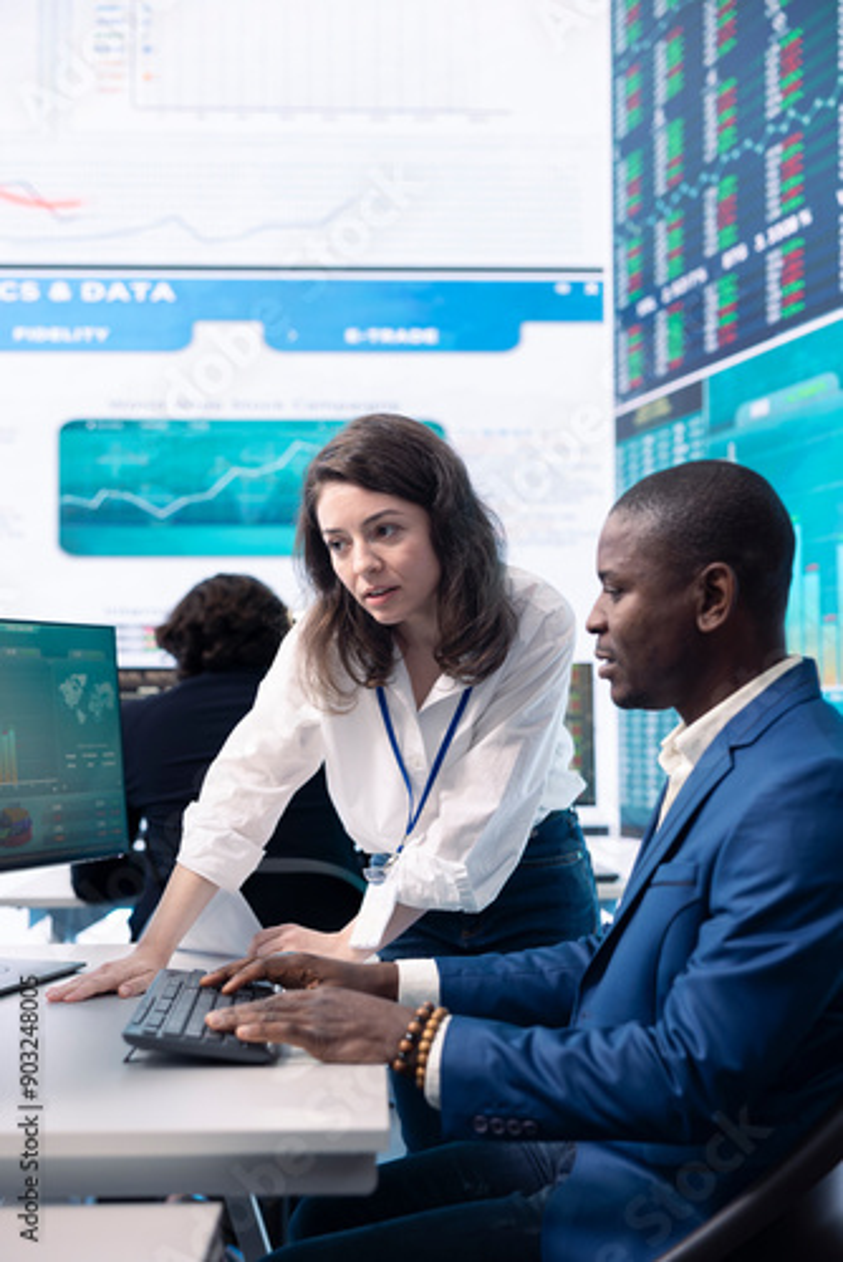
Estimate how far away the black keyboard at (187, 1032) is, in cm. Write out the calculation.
Endpoints: (122, 1037), (277, 1050)
Actual span ~ 14.9 cm
Span in the image = sqrt((277 - 122)**2 + (1050 - 1037)**2) = 156 px
Focal length ~ 1200 px
Distance = focal length * actual span / span in the image = 1200 * 14.9 / 156 = 114.6 cm
